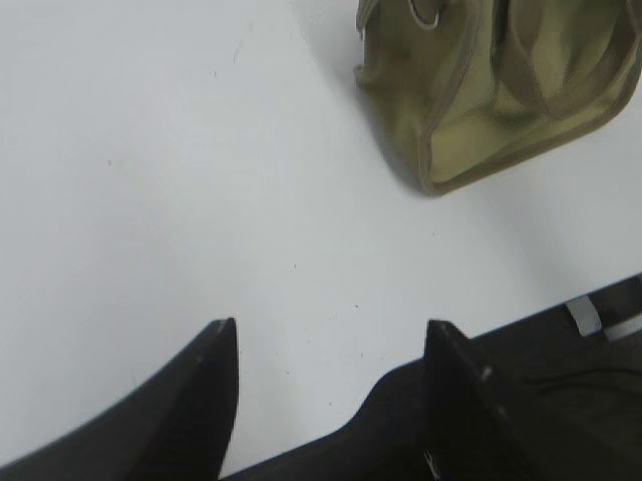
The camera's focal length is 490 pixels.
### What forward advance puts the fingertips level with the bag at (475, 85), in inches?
9.8

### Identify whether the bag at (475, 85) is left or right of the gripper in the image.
right

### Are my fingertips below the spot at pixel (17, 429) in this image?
no

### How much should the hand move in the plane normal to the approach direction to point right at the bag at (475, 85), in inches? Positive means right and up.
[4.0, 1.6]

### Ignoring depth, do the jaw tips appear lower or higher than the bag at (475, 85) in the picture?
lower

